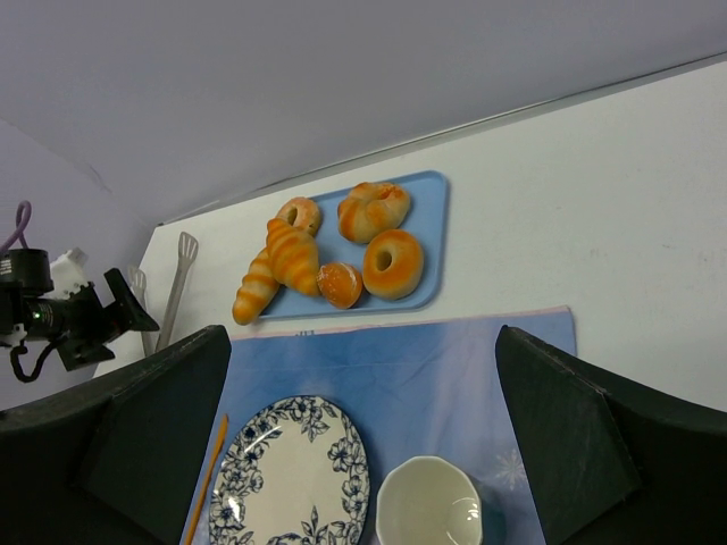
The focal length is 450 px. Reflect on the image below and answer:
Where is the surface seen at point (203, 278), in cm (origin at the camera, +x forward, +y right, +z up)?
(81.1, -28.2, -1.5)

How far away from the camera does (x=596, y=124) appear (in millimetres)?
562

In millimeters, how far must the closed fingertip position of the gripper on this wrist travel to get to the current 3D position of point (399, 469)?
244

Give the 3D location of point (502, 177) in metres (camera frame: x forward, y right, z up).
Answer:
(0.592, 0.190, 0.123)

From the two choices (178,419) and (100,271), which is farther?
(100,271)

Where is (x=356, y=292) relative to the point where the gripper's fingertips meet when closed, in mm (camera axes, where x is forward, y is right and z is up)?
(426, -4, -7)

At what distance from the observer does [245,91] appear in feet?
2.288

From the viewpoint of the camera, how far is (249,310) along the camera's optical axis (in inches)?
25.66

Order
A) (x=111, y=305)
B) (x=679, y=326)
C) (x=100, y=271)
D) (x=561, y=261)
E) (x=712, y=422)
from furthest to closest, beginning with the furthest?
1. (x=100, y=271)
2. (x=111, y=305)
3. (x=561, y=261)
4. (x=679, y=326)
5. (x=712, y=422)

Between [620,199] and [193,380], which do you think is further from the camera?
[620,199]

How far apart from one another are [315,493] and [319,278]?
259mm

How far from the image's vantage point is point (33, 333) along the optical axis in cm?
54.7

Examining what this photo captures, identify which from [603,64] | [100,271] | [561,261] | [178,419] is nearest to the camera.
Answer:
[178,419]

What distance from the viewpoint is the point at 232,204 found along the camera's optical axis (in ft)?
2.927

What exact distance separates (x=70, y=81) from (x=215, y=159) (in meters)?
0.252

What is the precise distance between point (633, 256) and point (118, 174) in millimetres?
911

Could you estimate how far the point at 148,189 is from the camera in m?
0.935

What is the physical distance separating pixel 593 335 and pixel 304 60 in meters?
0.517

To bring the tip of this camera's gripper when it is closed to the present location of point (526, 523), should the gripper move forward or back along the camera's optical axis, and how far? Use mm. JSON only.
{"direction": "forward", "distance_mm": 232}

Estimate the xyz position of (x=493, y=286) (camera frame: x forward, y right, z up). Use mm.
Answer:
(515, 154, -18)

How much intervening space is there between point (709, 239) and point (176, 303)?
2.559ft

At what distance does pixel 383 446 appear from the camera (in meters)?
0.479

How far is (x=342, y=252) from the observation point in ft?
2.168

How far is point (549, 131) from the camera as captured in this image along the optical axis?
0.594 m

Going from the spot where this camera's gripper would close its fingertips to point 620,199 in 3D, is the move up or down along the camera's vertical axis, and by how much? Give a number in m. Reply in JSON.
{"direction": "up", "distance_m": 0.100}

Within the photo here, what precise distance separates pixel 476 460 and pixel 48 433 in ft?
1.402

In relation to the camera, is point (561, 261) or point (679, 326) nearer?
point (679, 326)
